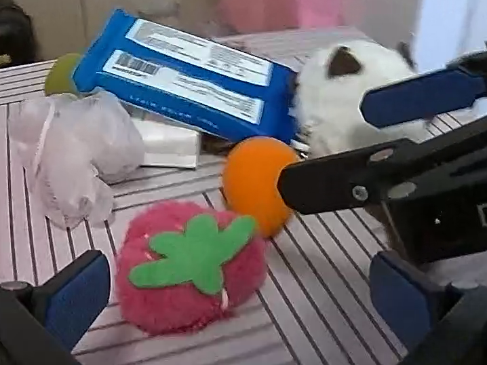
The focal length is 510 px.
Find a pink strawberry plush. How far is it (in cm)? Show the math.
Pixel: (189, 264)
Opposite edges: (191, 201), (191, 330)
Span in the image = 330 - 201 = 129 px
Real span: about 5.3 cm
Depth = focal length * real span / span in the image = 510 * 5.3 / 129 = 21.0 cm
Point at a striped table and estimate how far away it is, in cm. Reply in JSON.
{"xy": [298, 332], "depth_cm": 20.3}
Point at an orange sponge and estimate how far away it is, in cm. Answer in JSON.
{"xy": [254, 183], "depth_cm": 23.9}
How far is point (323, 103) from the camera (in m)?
0.266
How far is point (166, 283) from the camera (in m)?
0.184
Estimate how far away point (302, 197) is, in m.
0.169
